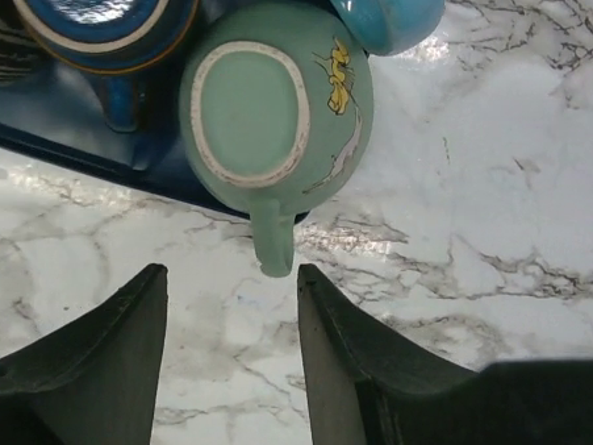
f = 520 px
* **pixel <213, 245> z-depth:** 26.0 cm
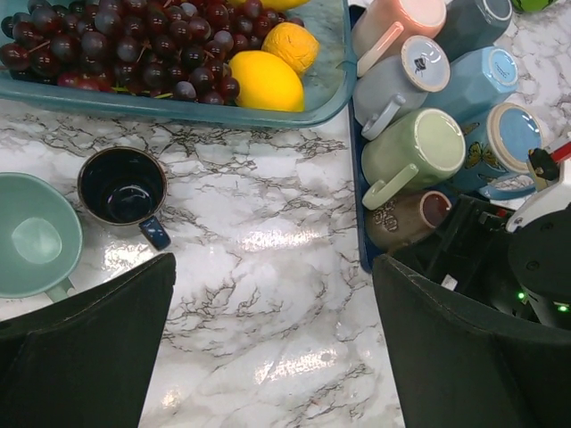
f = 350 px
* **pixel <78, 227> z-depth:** 26.7 cm
